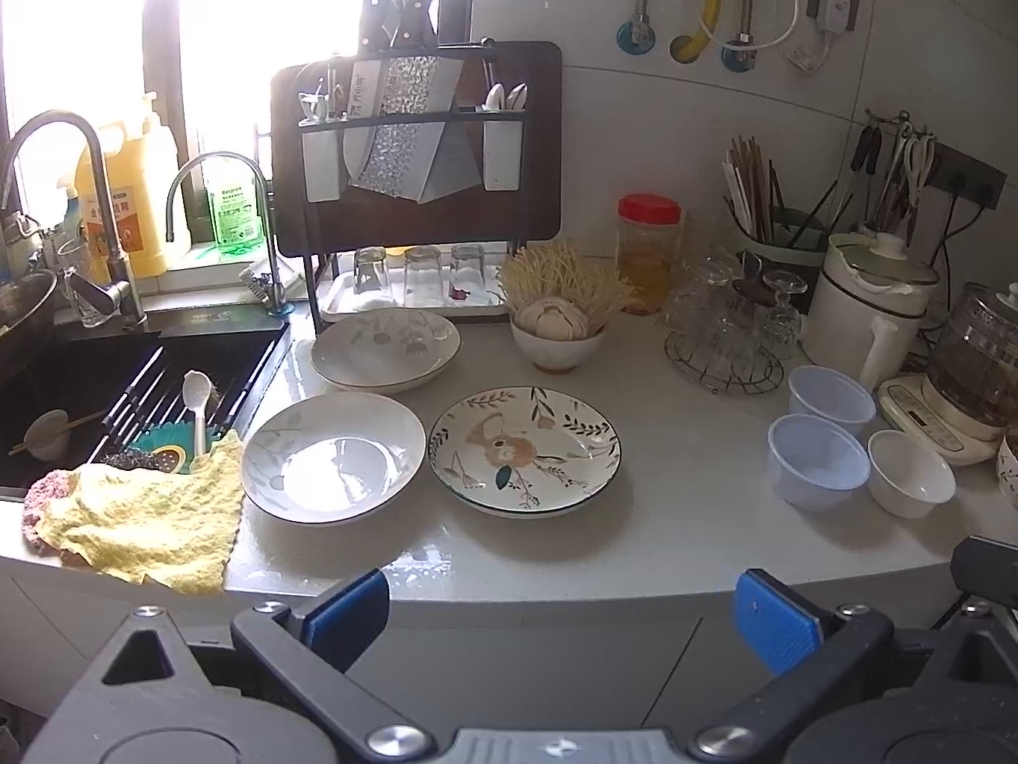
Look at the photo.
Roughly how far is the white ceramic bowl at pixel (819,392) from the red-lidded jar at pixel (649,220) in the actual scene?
~330 mm.

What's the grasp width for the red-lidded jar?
~88 mm.

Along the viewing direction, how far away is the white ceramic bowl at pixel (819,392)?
~658 mm.

